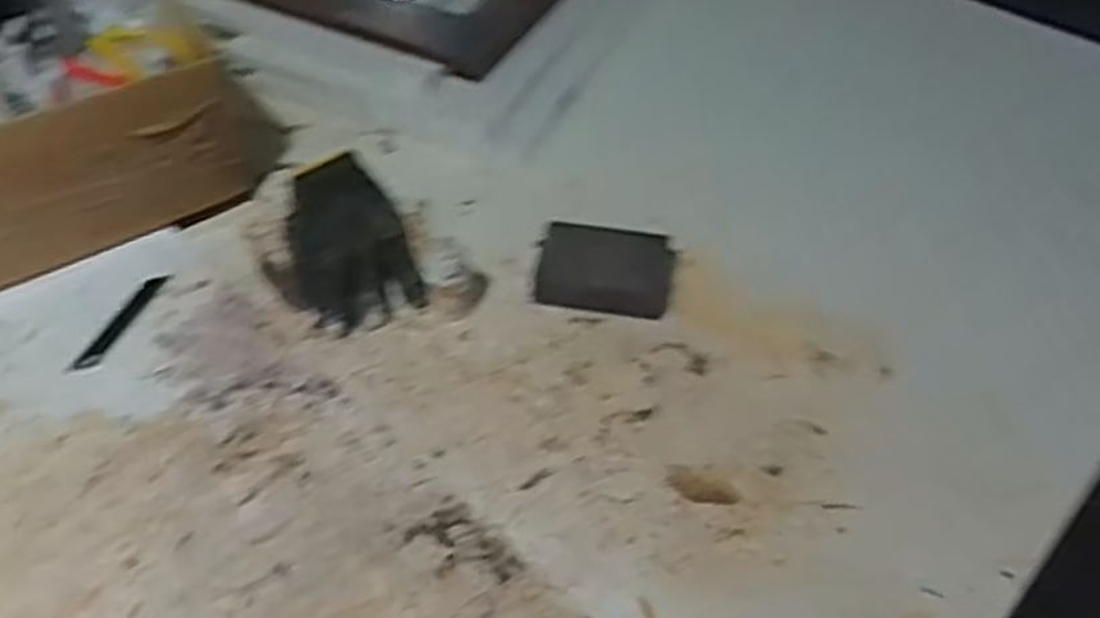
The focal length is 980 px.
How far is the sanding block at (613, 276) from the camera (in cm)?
74.8
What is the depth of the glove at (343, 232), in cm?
76.2
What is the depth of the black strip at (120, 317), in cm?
70.5
